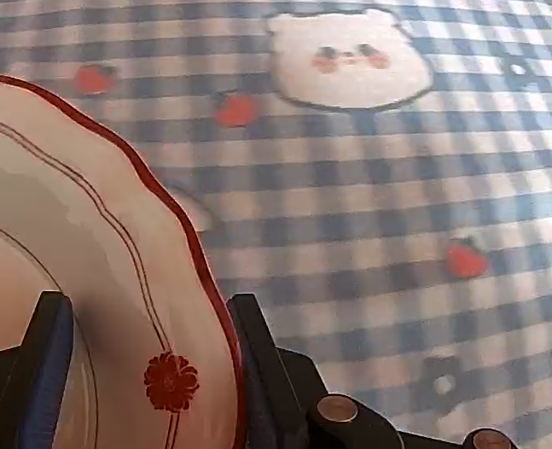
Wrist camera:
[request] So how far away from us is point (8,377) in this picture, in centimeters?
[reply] 7.9 cm
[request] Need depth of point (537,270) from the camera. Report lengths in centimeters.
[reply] 26.5 cm
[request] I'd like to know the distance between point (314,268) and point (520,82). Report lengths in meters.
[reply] 0.200 m
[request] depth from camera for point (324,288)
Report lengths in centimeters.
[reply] 24.2 cm
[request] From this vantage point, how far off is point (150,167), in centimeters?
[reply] 25.1 cm
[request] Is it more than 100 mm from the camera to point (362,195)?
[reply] yes
